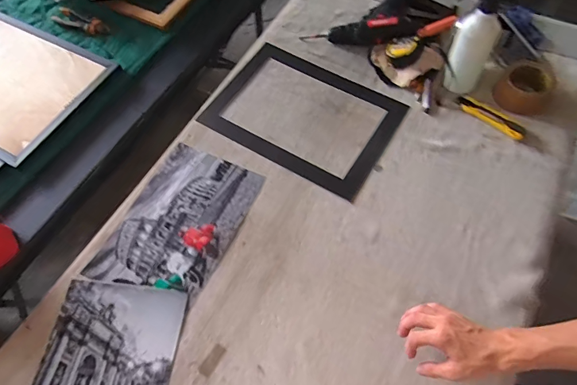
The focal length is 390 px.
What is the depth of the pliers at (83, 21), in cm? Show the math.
Edge pixels: (52, 15), (106, 34)
Actual size across the view ≈ 14.3 cm
Apparent size = √((106 - 52)² + (34 - 15)²) = 57 px
Depth = focal length · actual size / apparent size = 390 · 14.3 / 57 = 97.8 cm
